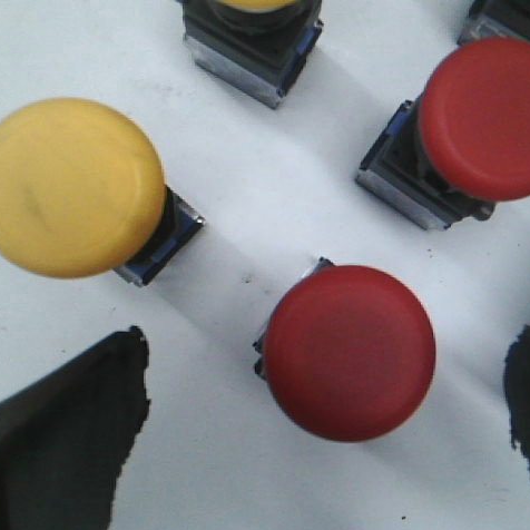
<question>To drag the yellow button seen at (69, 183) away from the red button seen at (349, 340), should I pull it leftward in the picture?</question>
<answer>Yes</answer>
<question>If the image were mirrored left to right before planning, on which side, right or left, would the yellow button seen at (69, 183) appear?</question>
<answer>Right</answer>
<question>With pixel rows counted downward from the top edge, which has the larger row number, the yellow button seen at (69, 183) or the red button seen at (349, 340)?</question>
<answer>The red button</answer>
